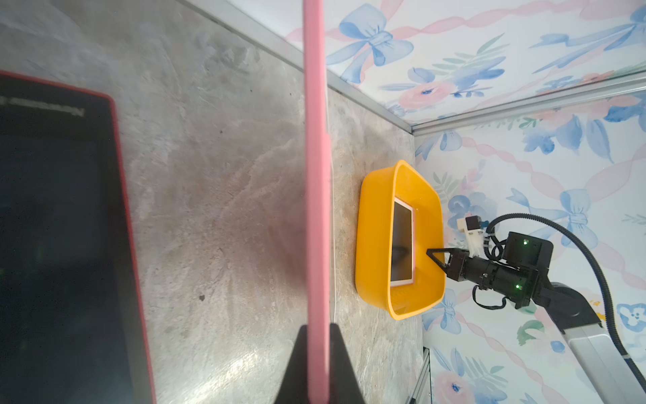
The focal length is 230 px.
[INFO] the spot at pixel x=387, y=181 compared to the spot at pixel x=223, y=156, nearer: the spot at pixel x=223, y=156
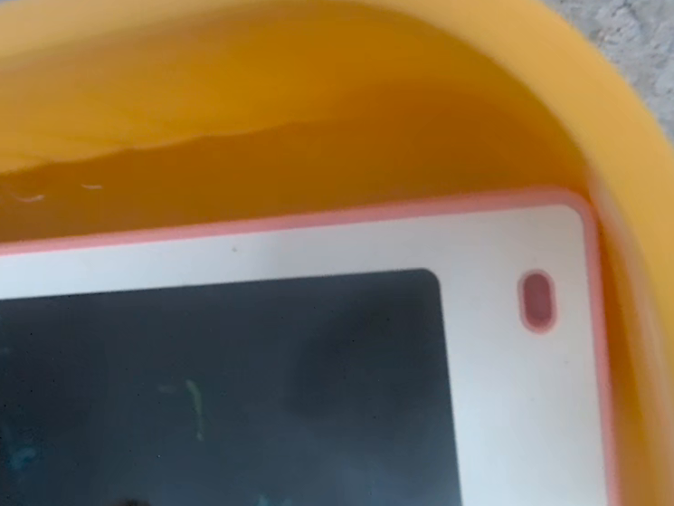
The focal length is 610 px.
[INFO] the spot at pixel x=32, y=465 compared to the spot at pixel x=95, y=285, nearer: the spot at pixel x=95, y=285
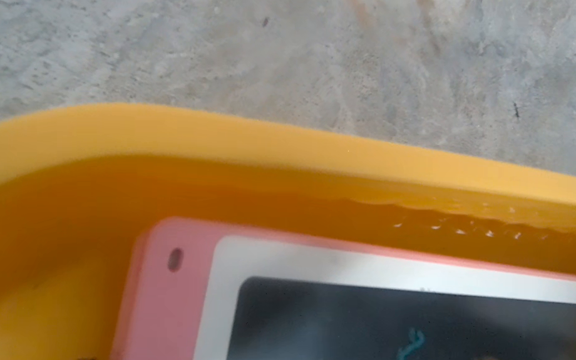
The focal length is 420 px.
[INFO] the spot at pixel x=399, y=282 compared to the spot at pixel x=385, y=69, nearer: the spot at pixel x=399, y=282
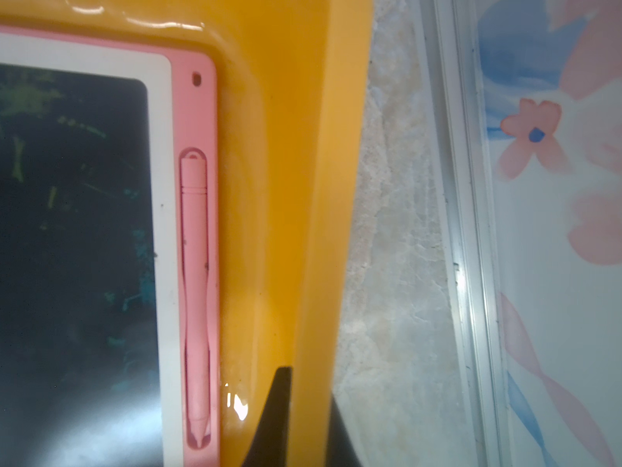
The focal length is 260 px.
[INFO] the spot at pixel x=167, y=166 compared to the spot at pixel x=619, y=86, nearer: the spot at pixel x=167, y=166
